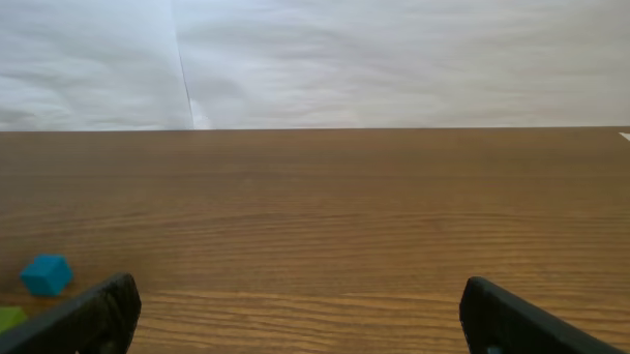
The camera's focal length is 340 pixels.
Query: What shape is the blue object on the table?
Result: A cube
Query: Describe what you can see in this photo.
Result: A brown wood-grain tabletop stretches across most of the view, with a plain white sheet or covering behind it. A small blue block sits toward the left, with part of a green object at the left edge below it. Two dark gripper fingers reach in from the bottom corners.
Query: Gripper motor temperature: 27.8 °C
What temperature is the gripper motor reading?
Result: The gripper motor is reading 27.8 °C.
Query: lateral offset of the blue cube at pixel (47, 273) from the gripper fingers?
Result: 234 mm left
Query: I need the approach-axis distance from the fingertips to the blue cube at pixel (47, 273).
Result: 158 mm
